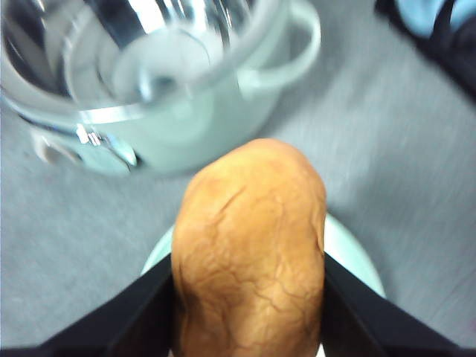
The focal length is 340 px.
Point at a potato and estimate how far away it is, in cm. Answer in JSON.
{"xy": [248, 243], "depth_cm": 8.7}
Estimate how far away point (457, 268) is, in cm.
28.4
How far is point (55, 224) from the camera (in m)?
0.334
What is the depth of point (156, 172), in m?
0.292
